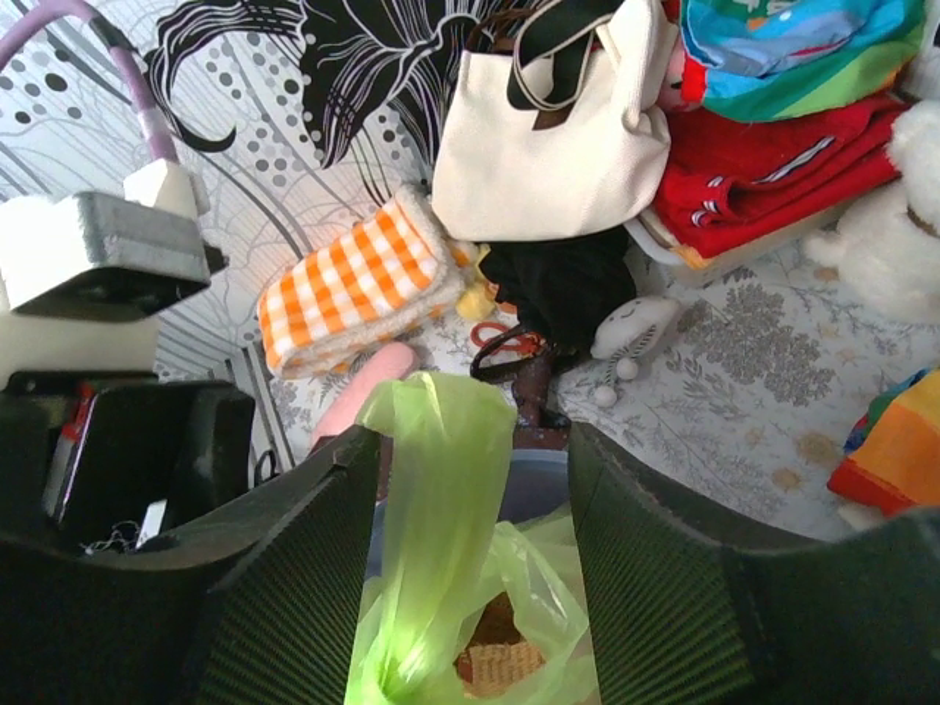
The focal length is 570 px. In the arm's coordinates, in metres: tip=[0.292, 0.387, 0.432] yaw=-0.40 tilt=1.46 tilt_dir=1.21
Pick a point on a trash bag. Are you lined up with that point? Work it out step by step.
Trash bag: at (451, 558)
Where the gripper would land if it went straight down: (472, 430)
Error right in the image: about -0.009 m
Error up in the image: about -0.030 m
Image right, in the arm's axes = (cos(yaw), sin(yaw)) = (cos(-0.40), sin(-0.40)) = (0.921, -0.389)
Image up, in the arm's axes = (-sin(yaw), cos(yaw)) = (0.389, 0.921)
Move = error right * image right + error up * image up = -0.009 * (0.921, -0.389) + (-0.030) * (0.389, 0.921) = (-0.020, -0.024) m
Target = tip + move = (0.292, 0.387) + (-0.020, -0.024) = (0.272, 0.363) m
Length of the move = sqrt((-0.020)^2 + (-0.024)^2) = 0.031 m
Lined up (within 0.02 m)? 0.031 >= 0.02, so no
